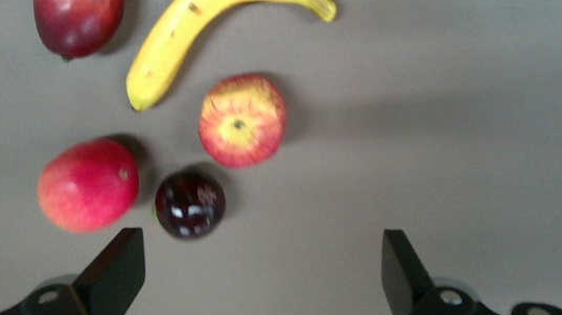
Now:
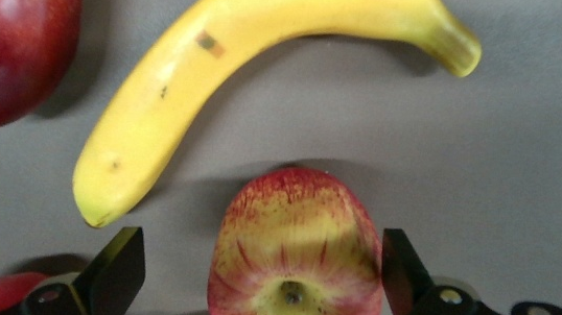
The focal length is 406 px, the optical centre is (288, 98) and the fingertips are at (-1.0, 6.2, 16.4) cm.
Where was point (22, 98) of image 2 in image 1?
[98, 40]
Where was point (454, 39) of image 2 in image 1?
[319, 1]
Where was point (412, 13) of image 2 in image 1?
out of view
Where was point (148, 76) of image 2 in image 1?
[163, 26]
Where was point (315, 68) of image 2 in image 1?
[253, 20]
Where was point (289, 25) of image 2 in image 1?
out of view
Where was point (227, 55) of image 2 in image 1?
[203, 14]
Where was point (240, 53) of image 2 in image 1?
[210, 13]
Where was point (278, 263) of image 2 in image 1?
[229, 109]
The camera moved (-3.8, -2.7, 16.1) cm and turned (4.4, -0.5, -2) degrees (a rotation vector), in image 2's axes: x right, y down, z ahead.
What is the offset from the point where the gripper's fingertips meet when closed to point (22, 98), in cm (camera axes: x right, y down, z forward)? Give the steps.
In image 1: (98, 40)
Lens distortion: small
With the camera's turn undone = (98, 40) rotated by (-4.4, 0.5, 2) degrees = (105, 65)
Disparity in x = 105 - 22 = 83 px
Pixels from centre = 105 - 288 = -183 px
Depth = (focal length · move right - pixels from centre · move ahead) / disparity = (406 · (-3.8) - (-183) · 16.1) / 83 = (-1542.8 - (-2946.3)) / 83 = 1403.5 / 83 = 16.9 cm
Right of the camera ≈ -11.2 cm
Down from the camera ≈ 0.0 cm
Offset = (right, down, depth) - fingertips = (-11.2, 0.0, 16.9) - (-1.0, 6.2, 16.4) = (-10.2, -6.2, 0.5) cm
Between the fingers? no
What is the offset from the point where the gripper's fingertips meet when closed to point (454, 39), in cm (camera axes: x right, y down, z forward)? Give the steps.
In image 1: (319, 1)
Lens distortion: small
With the camera's turn undone = (319, 1) rotated by (-4.4, 0.5, 2) degrees = (325, 35)
Disparity in x = 325 - 454 = -129 px
Pixels from centre = 325 - 288 = 37 px
Depth = (focal length · move right - pixels from centre · move ahead) / disparity = (406 · (-3.8) - 37 · 16.1) / (-129) = (-1542.8 - 595.7) / (-129) = -2138.5 / (-129) = 16.6 cm
Right of the camera = (x - centre x) · depth / focal length = (454 - 288) · 16.6 / 406 = 6.8 cm
Down from the camera = (y - centre y) · depth / focal length = (39 - 98) · 16.6 / 406 = -2.4 cm
Offset = (right, down, depth) - fingertips = (6.8, -2.4, 16.6) - (-1.0, 6.2, 16.4) = (7.8, -8.6, 0.2) cm
Between the fingers? no
